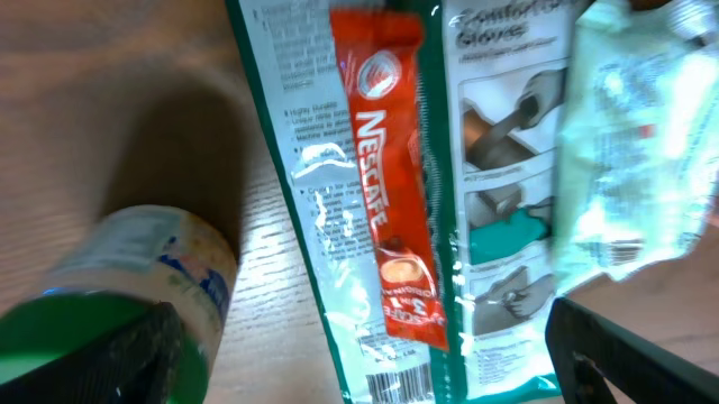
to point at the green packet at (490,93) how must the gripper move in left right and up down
Slide 5.3cm to the right and 5.0cm up.
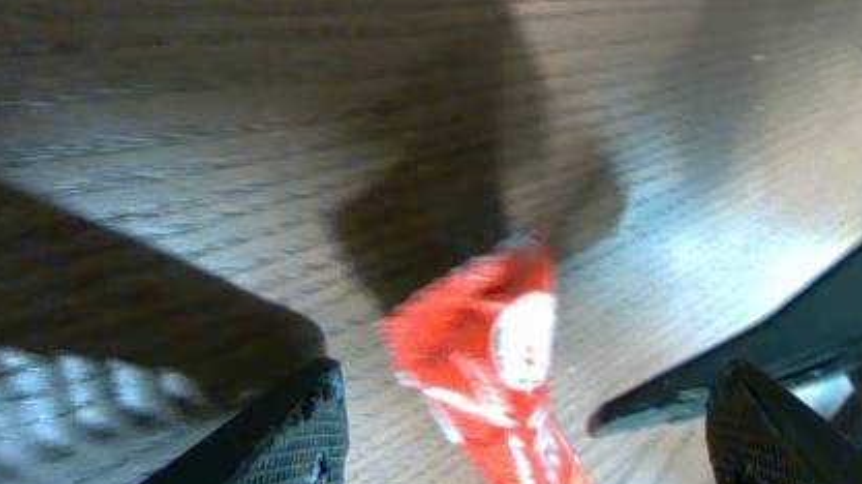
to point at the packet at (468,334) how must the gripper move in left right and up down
Slide 0.7cm to the left and 0.9cm up.
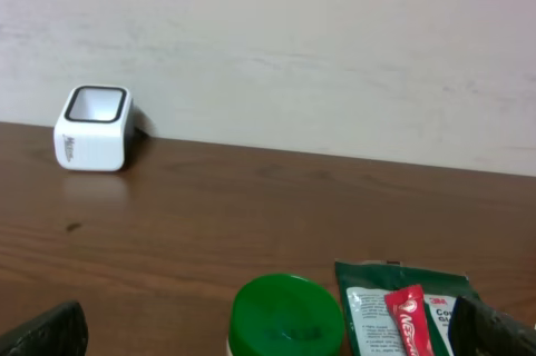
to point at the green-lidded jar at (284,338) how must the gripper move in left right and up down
Slide 1.2cm to the right and 7.8cm down.
